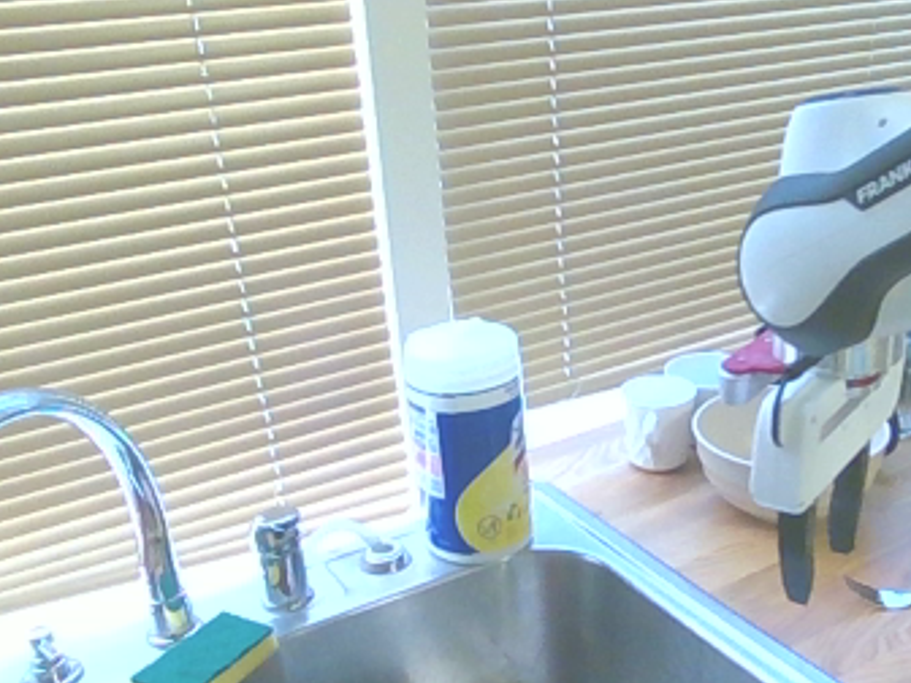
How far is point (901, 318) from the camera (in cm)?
57.8
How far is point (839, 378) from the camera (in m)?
0.709
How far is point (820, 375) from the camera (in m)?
0.709
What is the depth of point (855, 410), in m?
0.746
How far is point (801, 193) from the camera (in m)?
0.561
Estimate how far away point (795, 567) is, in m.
0.755
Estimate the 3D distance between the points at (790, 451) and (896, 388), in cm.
18.5
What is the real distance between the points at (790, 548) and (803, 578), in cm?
2.6
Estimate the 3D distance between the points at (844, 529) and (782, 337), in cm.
29.3
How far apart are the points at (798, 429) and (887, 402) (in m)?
0.170
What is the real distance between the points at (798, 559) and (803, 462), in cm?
10.2
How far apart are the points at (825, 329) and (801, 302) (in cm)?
1.9
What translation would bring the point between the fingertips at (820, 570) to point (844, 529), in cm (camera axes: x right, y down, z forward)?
2.5, -2.8, 2.2
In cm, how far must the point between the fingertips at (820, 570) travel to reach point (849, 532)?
4.4
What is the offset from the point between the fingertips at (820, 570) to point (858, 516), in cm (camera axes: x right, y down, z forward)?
3.3, -3.9, 1.5
